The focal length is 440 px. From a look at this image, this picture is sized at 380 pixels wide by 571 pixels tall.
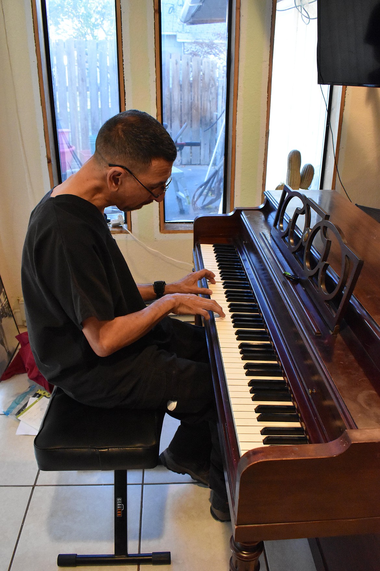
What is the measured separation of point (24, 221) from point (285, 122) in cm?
194

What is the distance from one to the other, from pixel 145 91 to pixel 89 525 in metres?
2.38

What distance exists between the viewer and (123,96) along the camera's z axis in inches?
109

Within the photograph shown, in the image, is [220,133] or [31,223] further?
[220,133]

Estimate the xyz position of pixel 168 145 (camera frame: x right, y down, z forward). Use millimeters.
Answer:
(-64, -423, 1344)

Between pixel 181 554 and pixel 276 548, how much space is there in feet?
1.19

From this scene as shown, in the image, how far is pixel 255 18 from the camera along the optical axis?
2654mm

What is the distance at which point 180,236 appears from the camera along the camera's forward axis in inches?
122

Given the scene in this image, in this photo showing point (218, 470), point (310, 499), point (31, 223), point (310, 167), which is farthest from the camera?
point (310, 167)

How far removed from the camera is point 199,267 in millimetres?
2012

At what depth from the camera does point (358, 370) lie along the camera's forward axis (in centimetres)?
108

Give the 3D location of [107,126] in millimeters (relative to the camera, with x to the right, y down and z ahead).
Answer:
(-248, -478, 1336)

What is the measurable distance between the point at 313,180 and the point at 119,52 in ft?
5.19

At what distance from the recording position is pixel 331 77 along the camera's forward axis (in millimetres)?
2283

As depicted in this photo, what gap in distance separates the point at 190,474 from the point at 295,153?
6.01 feet

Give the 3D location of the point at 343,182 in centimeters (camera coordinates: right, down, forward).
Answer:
(107, -72, 310)

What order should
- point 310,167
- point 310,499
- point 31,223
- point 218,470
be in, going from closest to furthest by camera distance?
point 310,499
point 31,223
point 218,470
point 310,167

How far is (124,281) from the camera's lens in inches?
62.0

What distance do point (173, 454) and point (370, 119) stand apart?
2441 millimetres

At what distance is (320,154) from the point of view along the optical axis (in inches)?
126

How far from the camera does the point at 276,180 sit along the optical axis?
333 cm

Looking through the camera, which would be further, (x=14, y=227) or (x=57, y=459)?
(x=14, y=227)

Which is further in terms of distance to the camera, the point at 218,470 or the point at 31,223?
the point at 218,470
